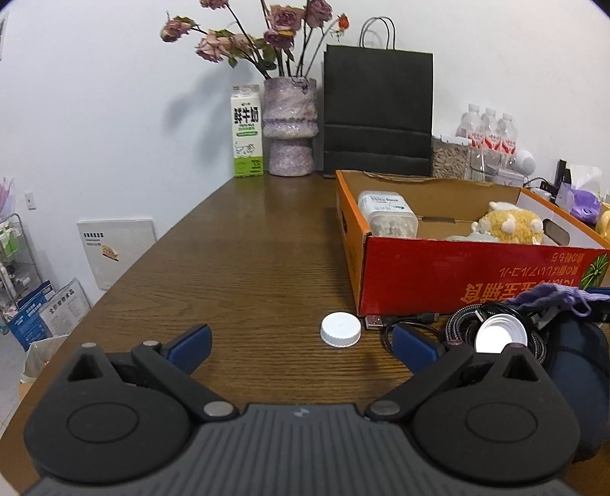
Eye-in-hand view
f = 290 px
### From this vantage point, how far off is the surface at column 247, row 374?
roughly 17.5 centimeters

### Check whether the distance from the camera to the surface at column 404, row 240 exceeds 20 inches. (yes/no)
no

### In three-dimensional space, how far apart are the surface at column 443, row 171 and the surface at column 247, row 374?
roughly 65.0 centimeters

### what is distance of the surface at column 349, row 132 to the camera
roughly 59.9 centimeters

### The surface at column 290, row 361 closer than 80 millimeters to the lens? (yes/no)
no

